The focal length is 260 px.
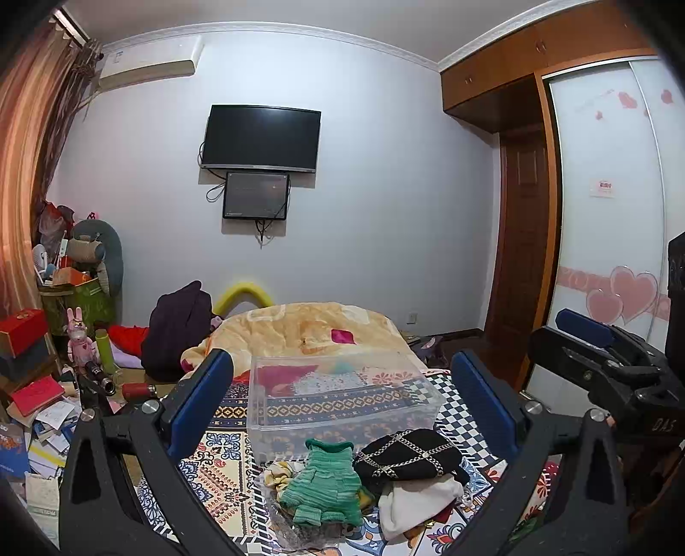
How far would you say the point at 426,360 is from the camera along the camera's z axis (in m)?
1.674

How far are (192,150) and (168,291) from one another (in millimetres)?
940

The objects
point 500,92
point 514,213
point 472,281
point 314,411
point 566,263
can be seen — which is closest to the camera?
point 314,411

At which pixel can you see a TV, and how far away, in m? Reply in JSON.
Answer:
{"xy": [261, 139], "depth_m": 1.424}

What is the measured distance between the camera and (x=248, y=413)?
26.4 centimetres

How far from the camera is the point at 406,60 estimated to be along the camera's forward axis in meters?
1.665

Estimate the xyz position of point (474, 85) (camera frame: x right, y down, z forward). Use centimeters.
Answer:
(100.8, -146.8, 143.5)

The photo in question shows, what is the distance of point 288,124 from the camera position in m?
1.454

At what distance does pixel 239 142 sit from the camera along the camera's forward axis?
54.46 inches

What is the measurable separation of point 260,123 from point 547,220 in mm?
2231

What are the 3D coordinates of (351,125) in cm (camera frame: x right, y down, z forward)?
(6.0, -107.4, 165.2)

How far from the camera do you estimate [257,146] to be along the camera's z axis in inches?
56.14

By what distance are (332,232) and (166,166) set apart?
48.91 inches

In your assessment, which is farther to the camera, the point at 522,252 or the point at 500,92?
the point at 522,252

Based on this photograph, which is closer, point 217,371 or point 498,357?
point 217,371

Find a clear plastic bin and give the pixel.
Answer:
[342, 391]

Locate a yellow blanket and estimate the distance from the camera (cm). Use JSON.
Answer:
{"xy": [299, 329], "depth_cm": 92.7}

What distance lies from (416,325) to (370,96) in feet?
6.214

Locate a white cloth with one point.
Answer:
(417, 498)

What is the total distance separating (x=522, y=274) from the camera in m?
1.897

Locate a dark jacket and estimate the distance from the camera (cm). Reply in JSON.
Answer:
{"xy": [179, 329], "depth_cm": 79.2}

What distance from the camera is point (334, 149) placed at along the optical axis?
1653mm
